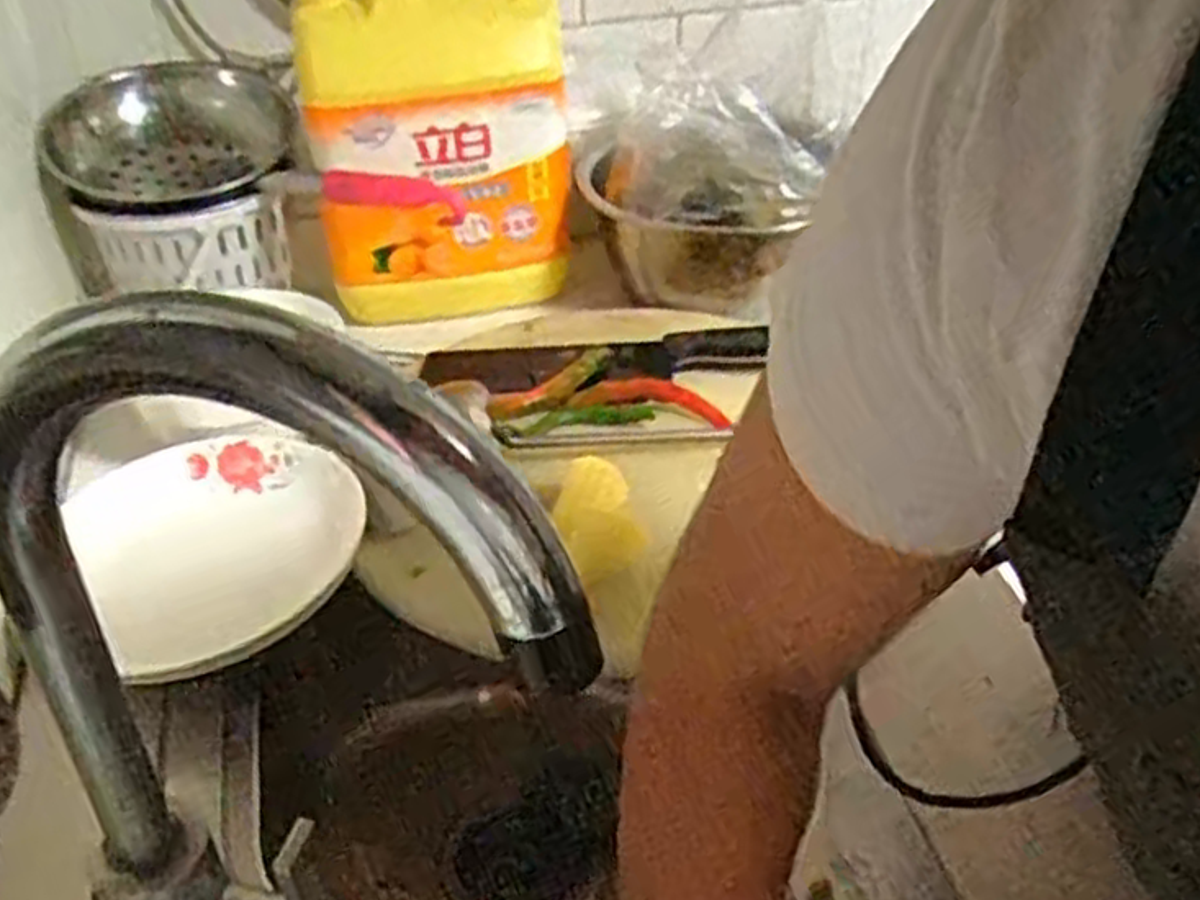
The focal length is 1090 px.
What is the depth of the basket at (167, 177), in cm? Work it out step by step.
Edges: (36, 156), (300, 156)
Actual size ≈ 20.4 cm
Apparent size = 300 − 36 = 264 px
Distance from the camera = focal length × actual size / apparent size = 1090 × 20.4 / 264 = 84.2 cm
